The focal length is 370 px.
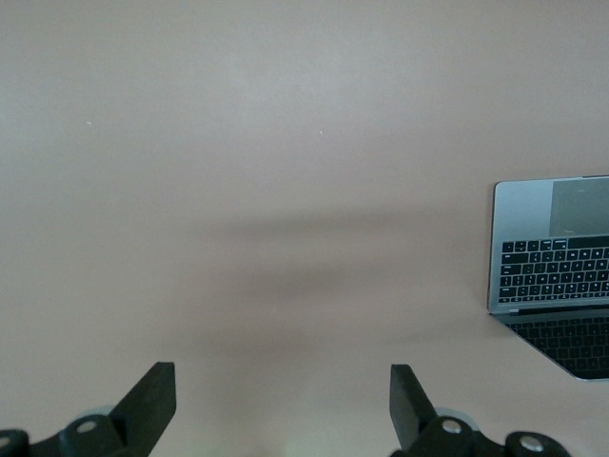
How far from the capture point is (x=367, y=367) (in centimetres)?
60.8

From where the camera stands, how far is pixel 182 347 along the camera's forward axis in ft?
1.969

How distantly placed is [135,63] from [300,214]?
0.307 m

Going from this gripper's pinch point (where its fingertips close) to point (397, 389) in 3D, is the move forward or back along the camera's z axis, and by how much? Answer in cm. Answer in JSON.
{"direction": "back", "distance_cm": 2.2}

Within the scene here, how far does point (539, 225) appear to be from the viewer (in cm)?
54.6

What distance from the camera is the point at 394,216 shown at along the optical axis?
1.802 feet

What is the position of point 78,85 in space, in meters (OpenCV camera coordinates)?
(-0.317, -0.204, 0.506)

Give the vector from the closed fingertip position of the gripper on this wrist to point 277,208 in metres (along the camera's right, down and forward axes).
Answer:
(-0.034, -0.099, 0.382)

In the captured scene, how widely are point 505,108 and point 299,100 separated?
29.0cm

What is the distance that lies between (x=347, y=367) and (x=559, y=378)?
358mm

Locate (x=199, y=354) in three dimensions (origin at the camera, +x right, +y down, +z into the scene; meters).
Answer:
(-0.177, 0.200, 0.603)

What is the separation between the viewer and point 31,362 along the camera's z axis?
607 mm

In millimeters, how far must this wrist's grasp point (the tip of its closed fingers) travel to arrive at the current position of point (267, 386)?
496

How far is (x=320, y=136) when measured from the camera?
20.57 inches

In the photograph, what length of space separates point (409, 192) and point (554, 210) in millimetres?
217

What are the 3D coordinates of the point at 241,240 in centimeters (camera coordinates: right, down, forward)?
(-10.0, 1.2, 55.8)

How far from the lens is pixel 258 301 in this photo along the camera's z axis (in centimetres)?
58.1

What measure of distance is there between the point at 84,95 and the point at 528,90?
61.9 cm

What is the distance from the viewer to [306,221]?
0.551 metres

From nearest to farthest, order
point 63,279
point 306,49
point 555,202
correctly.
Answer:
point 306,49
point 555,202
point 63,279

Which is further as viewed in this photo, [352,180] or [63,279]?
[63,279]

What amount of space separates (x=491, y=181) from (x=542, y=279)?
0.585ft

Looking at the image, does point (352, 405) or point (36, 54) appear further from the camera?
point (352, 405)

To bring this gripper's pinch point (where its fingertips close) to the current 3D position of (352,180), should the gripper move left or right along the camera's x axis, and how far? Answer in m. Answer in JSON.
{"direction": "right", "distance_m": 0.076}

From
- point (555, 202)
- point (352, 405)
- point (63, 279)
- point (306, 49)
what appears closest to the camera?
point (306, 49)

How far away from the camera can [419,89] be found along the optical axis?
50.8 cm

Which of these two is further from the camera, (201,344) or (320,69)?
(201,344)
